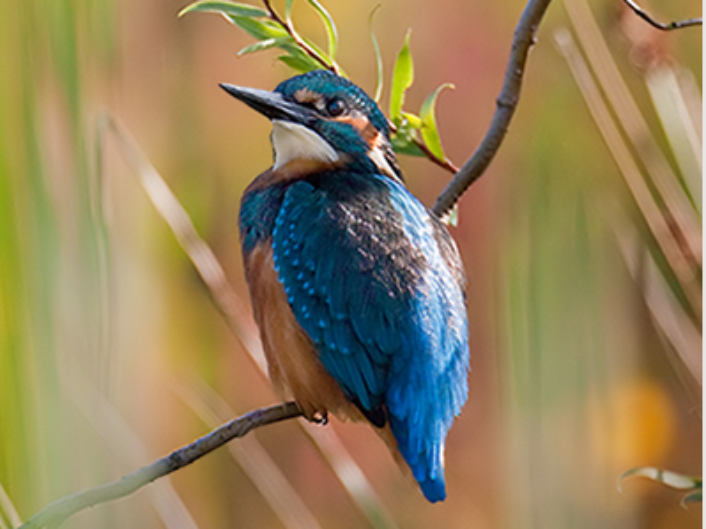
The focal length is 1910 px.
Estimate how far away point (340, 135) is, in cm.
58.0
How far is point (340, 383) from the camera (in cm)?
57.0
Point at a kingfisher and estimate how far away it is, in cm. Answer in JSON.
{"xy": [353, 275], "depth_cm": 56.3}
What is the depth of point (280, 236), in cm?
58.1
